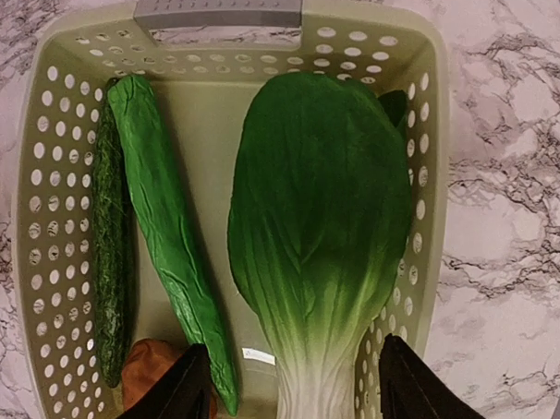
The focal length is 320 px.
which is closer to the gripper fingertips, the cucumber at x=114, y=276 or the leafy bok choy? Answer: the leafy bok choy
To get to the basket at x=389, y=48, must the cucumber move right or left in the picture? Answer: right
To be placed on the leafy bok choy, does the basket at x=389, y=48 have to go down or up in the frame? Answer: down
